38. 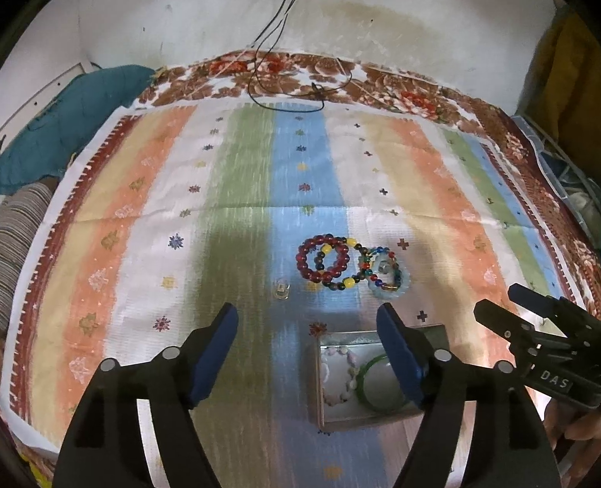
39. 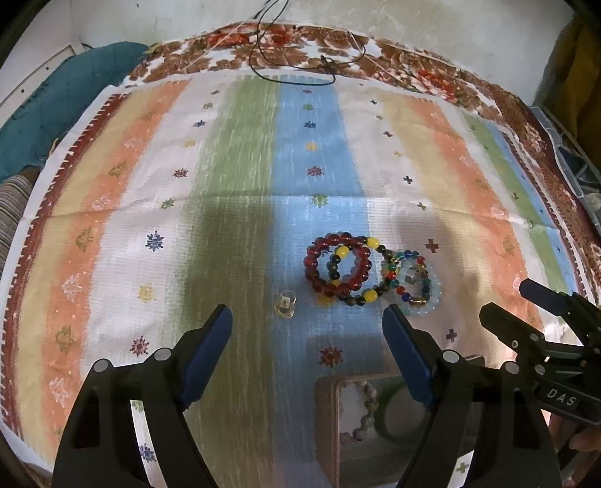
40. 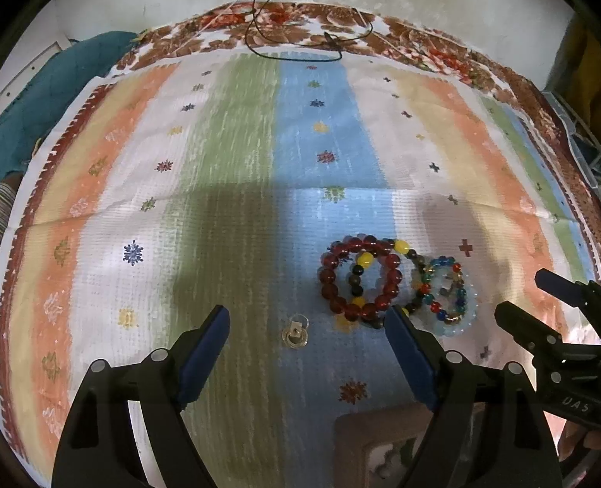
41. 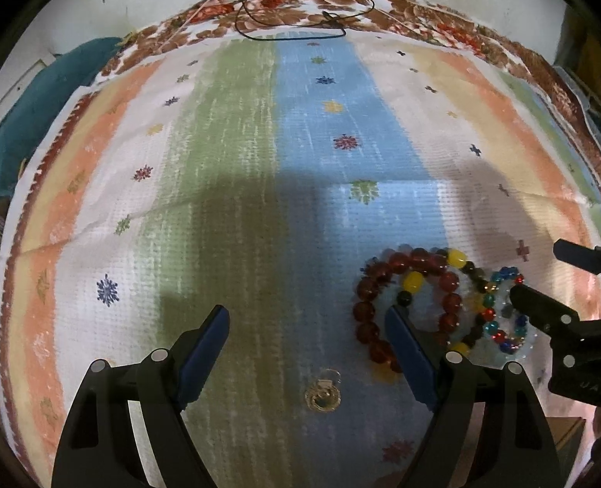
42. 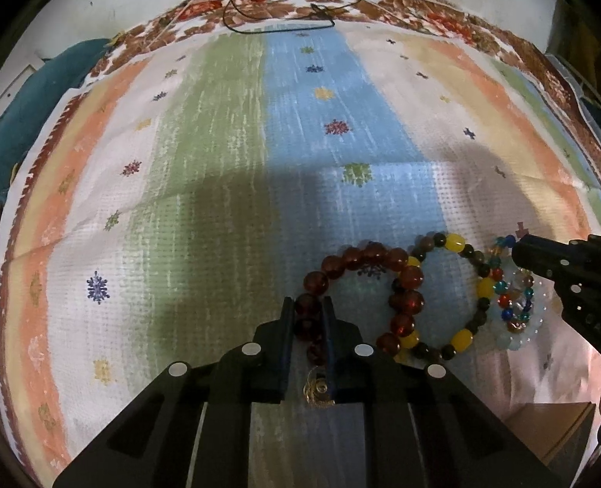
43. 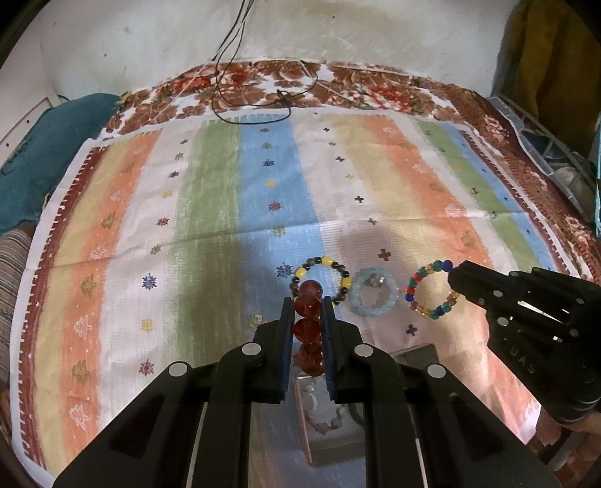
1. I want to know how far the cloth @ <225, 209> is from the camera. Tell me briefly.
About 37 cm.
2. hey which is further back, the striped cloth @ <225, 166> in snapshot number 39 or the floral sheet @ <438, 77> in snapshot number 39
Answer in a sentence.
It would be the floral sheet.
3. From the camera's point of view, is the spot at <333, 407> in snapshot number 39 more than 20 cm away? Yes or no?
no
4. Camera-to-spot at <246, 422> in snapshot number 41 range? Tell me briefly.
Roughly 10 cm.
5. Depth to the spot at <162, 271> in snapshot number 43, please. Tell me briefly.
29 cm, roughly.
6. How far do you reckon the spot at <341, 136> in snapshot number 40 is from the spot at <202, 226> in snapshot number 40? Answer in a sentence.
It's about 19 cm.
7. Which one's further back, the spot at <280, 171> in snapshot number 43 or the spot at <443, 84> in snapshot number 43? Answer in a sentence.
It would be the spot at <443, 84> in snapshot number 43.
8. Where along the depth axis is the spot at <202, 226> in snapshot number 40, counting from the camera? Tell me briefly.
20 cm or so.
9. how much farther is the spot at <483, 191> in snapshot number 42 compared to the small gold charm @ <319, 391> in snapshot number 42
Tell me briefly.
4 cm, approximately.
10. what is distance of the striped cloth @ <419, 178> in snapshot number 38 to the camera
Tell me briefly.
Somewhere near 45 cm.
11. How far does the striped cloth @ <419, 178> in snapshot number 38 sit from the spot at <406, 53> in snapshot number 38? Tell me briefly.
Best guess: 68 cm.
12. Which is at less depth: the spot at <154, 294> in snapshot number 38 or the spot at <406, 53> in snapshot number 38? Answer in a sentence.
It looks like the spot at <154, 294> in snapshot number 38 is nearer.
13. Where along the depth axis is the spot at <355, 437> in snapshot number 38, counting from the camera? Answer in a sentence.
The depth is 19 cm.
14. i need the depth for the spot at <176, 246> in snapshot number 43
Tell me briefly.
32 cm.
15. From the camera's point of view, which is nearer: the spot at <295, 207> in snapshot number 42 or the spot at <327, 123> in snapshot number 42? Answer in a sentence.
The closer one is the spot at <295, 207> in snapshot number 42.
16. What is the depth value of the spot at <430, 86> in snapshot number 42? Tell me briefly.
Roughly 21 cm.
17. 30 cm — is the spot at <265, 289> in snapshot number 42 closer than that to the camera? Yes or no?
yes
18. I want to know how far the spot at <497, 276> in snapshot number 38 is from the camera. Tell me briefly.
33 cm, roughly.
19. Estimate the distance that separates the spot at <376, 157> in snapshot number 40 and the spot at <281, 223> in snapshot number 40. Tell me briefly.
About 14 cm.
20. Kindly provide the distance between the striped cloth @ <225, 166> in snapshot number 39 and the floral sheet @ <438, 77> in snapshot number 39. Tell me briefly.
77 cm or so.
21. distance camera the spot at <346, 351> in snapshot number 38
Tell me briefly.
Somewhere near 25 cm.
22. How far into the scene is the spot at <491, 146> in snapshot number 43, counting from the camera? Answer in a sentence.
The spot at <491, 146> in snapshot number 43 sits about 65 cm away.
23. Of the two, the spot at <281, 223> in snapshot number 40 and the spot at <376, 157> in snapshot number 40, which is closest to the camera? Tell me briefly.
The spot at <281, 223> in snapshot number 40.
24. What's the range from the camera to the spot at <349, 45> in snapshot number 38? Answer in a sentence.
The spot at <349, 45> in snapshot number 38 sits about 66 cm away.
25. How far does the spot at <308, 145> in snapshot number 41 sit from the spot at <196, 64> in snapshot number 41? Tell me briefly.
28 cm
